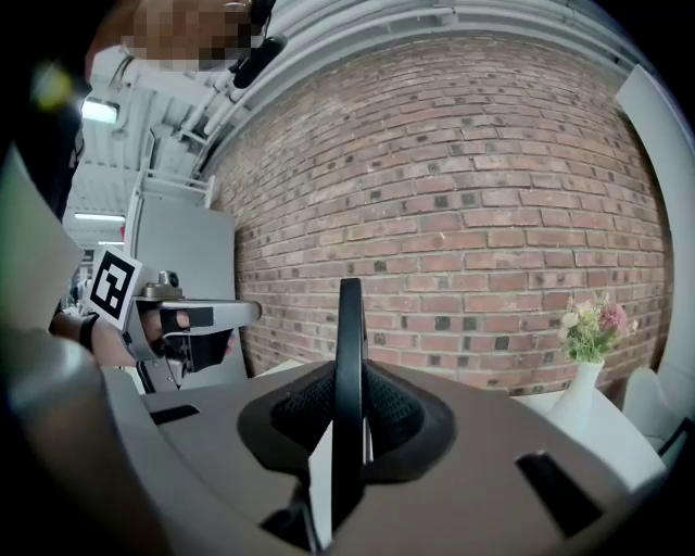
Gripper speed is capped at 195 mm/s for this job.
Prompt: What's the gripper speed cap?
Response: 195 mm/s

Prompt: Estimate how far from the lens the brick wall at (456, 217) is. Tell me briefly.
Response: Approximately 16.2 inches.

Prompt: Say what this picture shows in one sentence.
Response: A fisheye wrist-camera view of a dark gripper in front of a brick wall, with a vase of flowers on the right and a person's hand by another handheld device on the left.

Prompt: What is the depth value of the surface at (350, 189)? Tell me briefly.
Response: Roughly 22.1 inches.

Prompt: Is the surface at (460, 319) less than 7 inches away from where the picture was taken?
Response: No

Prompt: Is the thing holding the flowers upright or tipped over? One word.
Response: Upright

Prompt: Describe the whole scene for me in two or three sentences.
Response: It's an indoor space with a red brick wall and white pipes along the ceiling. A gripper with a dark upright piece fills the lower middle, and a hand at left is at a device with a black-and-white square marker. On the right, a white vase of pink and pale flowers sits on a white surface.

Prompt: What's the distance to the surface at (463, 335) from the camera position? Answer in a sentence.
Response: The camera is 16.2 inches from the surface at (463, 335).

